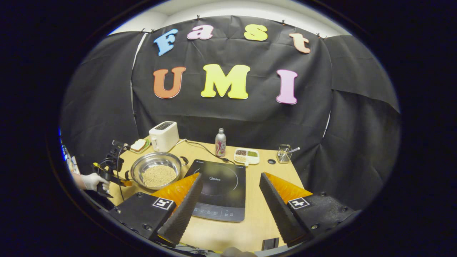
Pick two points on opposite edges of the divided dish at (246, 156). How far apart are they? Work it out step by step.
Real size ~ 16.4 cm
Edges: (234, 157), (260, 157)
Apparent size = 260 - 234 = 26 px
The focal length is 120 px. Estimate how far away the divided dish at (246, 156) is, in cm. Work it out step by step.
Depth = focal length * real size / apparent size = 120 * 16.4 / 26 = 75.7 cm
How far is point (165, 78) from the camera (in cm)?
78.7
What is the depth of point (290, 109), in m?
0.79
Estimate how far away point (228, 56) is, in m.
0.72
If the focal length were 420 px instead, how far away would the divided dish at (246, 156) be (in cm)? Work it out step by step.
Depth = focal length * real size / apparent size = 420 * 16.4 / 26 = 264.9 cm
